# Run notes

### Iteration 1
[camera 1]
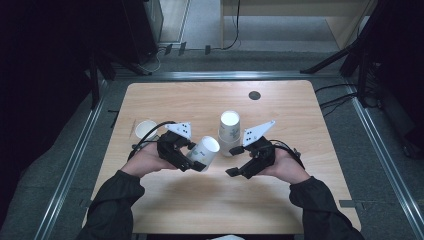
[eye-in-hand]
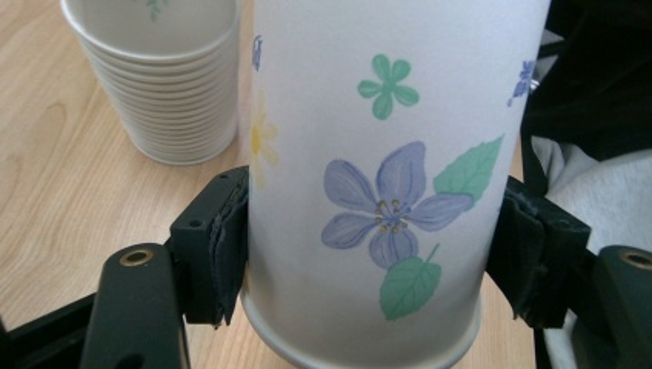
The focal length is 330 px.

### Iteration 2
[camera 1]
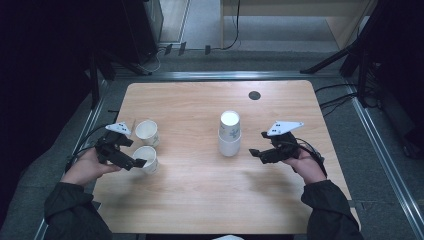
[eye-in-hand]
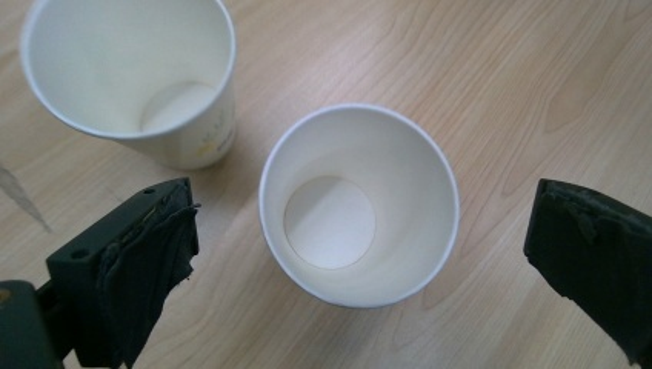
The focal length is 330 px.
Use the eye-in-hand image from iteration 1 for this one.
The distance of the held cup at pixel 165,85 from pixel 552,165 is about 34.3 centimetres.
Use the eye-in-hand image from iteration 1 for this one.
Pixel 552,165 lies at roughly 32.4 centimetres from the camera.
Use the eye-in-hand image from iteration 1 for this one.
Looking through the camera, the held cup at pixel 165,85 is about 15.2 centimetres away.
